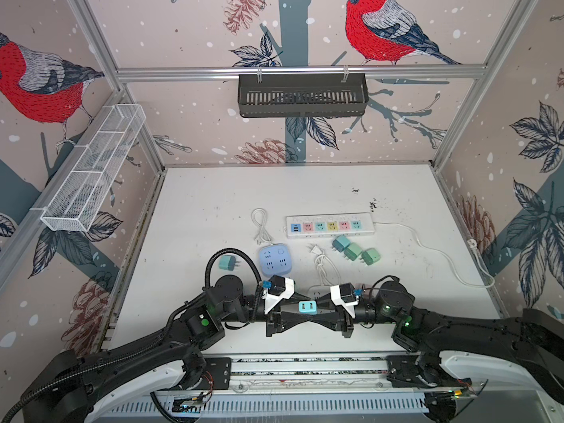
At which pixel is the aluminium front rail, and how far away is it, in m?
(282, 374), 0.761 m
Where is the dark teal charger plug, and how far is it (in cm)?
(342, 242), 96.9 cm
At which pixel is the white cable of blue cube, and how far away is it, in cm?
(259, 215), 106.5 cm
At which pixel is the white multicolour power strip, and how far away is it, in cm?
(331, 225), 100.6 cm
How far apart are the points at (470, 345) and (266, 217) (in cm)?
68.6
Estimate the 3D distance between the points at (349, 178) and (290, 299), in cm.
64.9
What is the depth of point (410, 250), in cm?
97.8
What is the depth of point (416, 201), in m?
1.109
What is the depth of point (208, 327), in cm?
59.5
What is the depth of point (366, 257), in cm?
93.8
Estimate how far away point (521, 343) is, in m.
0.461
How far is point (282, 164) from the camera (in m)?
1.277
